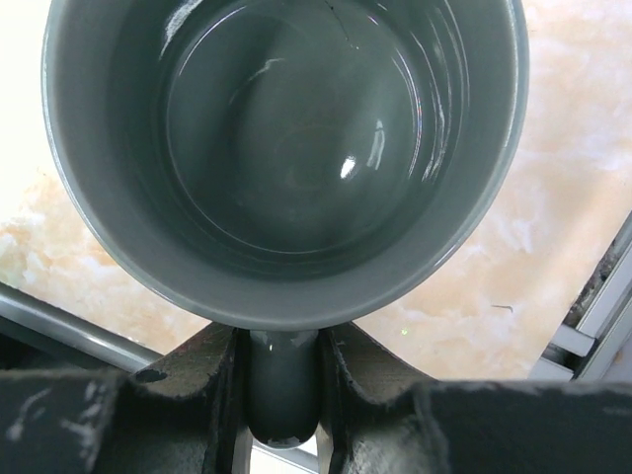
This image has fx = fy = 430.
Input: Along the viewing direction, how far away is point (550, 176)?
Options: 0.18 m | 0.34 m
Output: 0.18 m
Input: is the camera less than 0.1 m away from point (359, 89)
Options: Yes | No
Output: No
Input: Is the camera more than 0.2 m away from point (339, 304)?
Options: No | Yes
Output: No
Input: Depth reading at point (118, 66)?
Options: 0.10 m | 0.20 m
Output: 0.10 m
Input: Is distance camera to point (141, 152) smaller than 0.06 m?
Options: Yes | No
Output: No
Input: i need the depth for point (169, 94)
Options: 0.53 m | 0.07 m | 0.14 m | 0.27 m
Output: 0.14 m
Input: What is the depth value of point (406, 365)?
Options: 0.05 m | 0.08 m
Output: 0.08 m
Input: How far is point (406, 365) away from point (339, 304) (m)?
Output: 0.02 m
